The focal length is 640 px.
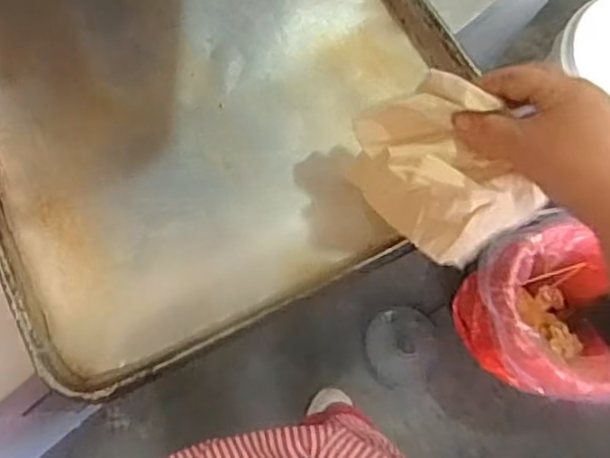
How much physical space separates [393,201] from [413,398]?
917mm

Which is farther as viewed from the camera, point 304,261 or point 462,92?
point 304,261

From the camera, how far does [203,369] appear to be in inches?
50.52

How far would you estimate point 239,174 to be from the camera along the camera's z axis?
1.667 ft

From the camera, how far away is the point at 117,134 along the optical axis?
1.652 ft

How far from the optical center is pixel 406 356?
52.70 inches

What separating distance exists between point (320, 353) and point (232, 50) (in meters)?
0.90

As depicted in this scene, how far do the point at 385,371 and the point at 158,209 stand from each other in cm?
92.9

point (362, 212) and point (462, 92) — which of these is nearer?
point (462, 92)

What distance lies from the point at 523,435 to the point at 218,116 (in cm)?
104.2

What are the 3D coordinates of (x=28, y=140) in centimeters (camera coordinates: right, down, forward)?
(-22.7, -7.1, 48.8)

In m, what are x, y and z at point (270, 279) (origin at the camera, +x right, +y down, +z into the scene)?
(-0.029, 0.037, 0.492)

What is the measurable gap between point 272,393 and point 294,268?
0.87 meters

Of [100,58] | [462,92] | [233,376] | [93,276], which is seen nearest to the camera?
[462,92]

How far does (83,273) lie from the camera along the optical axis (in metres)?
0.47

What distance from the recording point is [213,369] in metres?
1.29

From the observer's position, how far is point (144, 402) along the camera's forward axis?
1244 mm

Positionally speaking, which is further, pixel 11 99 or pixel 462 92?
pixel 11 99

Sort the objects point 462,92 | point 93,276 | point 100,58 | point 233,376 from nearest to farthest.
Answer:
point 462,92 → point 93,276 → point 100,58 → point 233,376

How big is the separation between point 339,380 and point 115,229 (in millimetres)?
921

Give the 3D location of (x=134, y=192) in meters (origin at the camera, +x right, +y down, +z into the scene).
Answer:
(-0.136, -0.028, 0.493)

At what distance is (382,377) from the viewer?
1339mm

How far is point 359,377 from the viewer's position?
1.34 m
